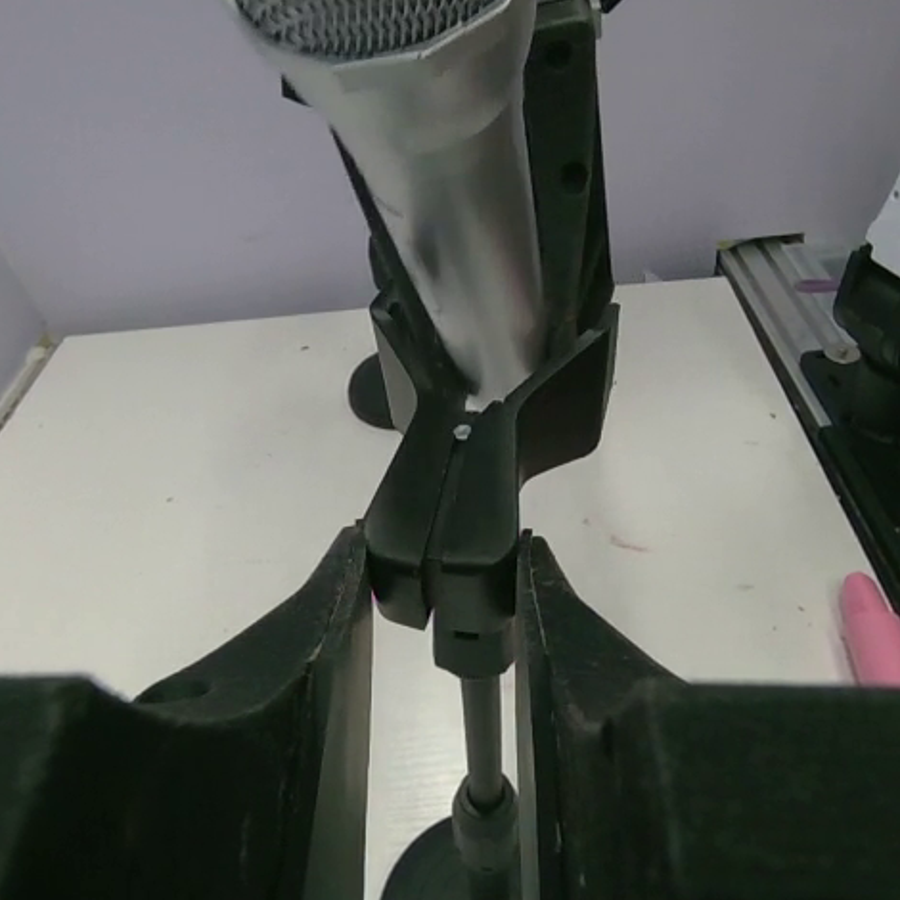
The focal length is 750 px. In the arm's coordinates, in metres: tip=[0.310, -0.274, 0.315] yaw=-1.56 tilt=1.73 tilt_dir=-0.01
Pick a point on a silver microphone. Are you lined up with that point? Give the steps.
Silver microphone: at (412, 71)
Spot straight below the gripper: (451, 553)
Offset right in the picture ≈ 0.006 m, after correcting for the viewing angle (in raw pixels, the point is left of the landing spot)
Offset up in the picture ≈ 0.020 m
Picture right, in the arm's axes = (cos(yaw), sin(yaw)) = (cos(-1.56), sin(-1.56)) = (0.011, -1.000)
Picture up, in the arm's axes = (-sin(yaw), cos(yaw)) = (1.000, 0.011)
Move = offset right × picture right + offset up × picture up = 0.006 × (0.011, -1.000) + 0.020 × (1.000, 0.011) = (0.020, -0.006) m
Goal = tip + move = (0.310, -0.274) + (0.020, -0.006) = (0.330, -0.280) m
Length of the move = √(0.020² + (-0.006)²) = 0.021 m
Lined up (within 0.02 m)? 0.021 ≥ 0.02, so no
